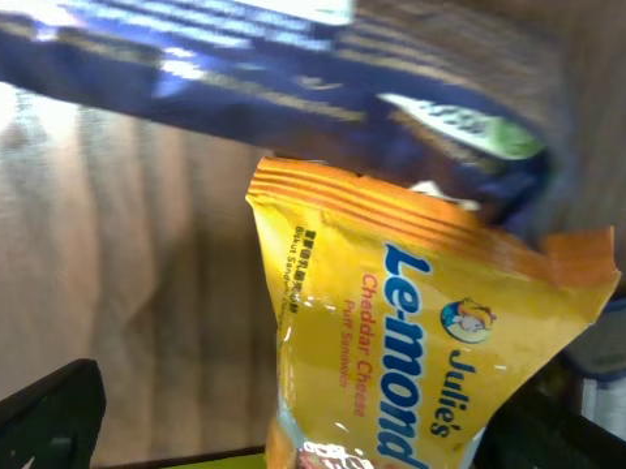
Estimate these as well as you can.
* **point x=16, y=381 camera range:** 0.11 m.
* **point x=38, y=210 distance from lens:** 0.09 m.
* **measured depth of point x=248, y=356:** 0.11 m.
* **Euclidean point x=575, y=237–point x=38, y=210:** 0.11 m.
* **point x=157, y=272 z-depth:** 0.10 m.
